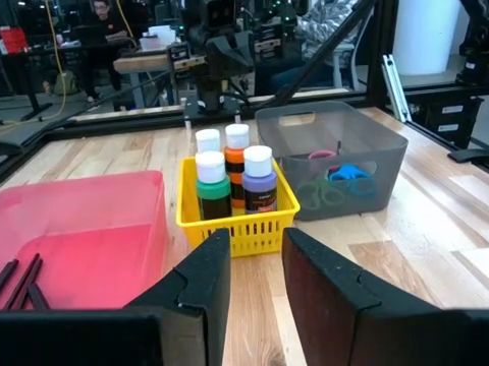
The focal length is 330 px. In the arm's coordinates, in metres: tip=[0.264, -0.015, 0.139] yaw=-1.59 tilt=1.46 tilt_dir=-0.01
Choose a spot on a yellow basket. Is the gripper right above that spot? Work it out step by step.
Yellow basket: pixel (238, 226)
Where the gripper would land: below the picture
Gap right in the picture: about -0.012 m
Gap up in the picture: about 0.167 m
Picture right, in the arm's axes = (cos(yaw), sin(yaw)) = (cos(-1.59), sin(-1.59)) = (-0.019, -1.000)
Picture up, in the arm's axes = (-sin(yaw), cos(yaw)) = (1.000, -0.019)
Move = gap right * picture right + gap up * picture up = -0.012 * (-0.019, -1.000) + 0.167 * (1.000, -0.019) = (0.167, 0.009) m
Target = tip + move = (0.264, -0.015) + (0.167, 0.009) = (0.431, -0.006) m
Distance to move = sqrt(0.167^2 + 0.009^2) = 0.167 m
Lined up (within 0.02 m)? 0.167 >= 0.02, so no
